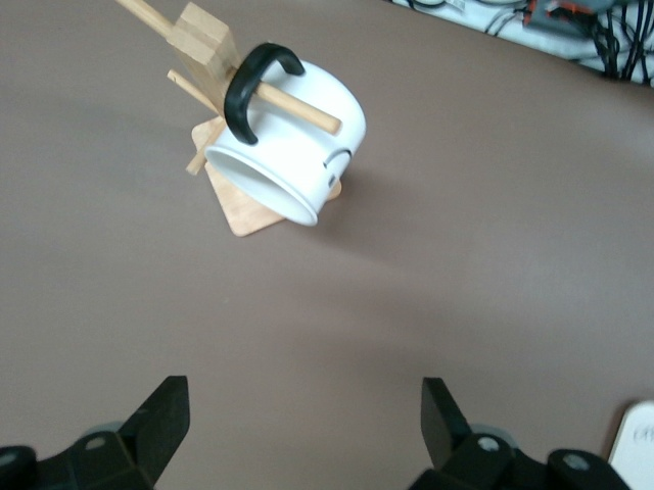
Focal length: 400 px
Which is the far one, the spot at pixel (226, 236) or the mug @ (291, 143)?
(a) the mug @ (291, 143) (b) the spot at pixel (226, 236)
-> (b)
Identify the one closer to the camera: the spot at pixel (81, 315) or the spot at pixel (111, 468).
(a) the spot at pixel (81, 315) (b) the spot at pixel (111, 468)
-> (b)
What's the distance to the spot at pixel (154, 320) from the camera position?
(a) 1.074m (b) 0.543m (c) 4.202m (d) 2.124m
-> (b)
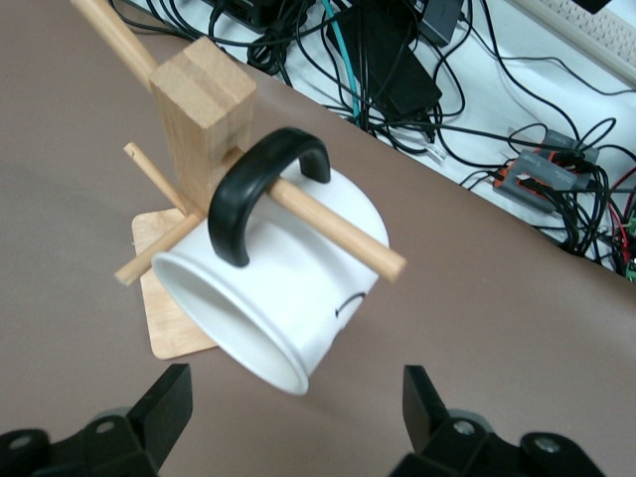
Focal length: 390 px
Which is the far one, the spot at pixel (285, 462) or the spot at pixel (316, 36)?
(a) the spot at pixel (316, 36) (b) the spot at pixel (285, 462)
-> (a)
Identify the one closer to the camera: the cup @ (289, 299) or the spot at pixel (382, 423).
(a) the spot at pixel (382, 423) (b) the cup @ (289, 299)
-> (b)
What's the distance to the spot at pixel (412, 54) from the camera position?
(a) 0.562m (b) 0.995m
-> (a)
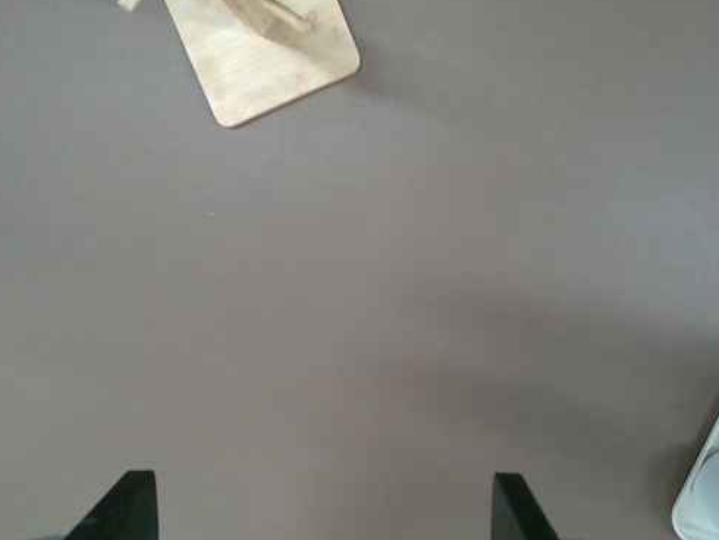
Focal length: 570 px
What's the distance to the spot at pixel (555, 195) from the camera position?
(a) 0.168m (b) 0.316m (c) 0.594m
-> (c)
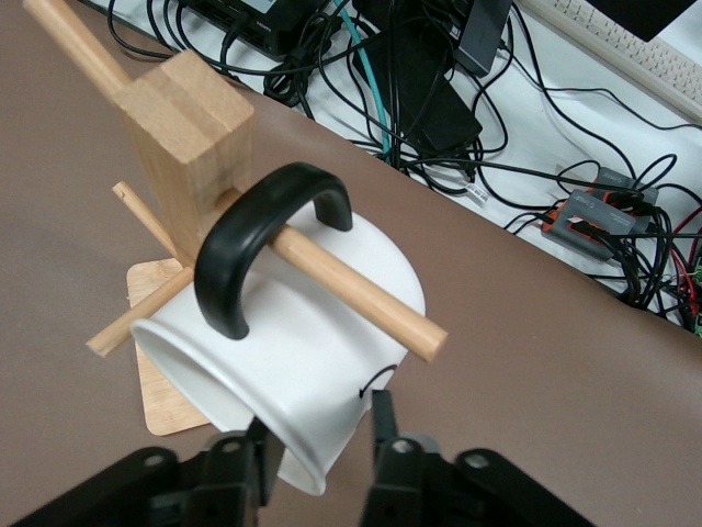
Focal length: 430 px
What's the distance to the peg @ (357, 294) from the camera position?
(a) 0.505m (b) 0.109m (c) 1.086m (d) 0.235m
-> (b)
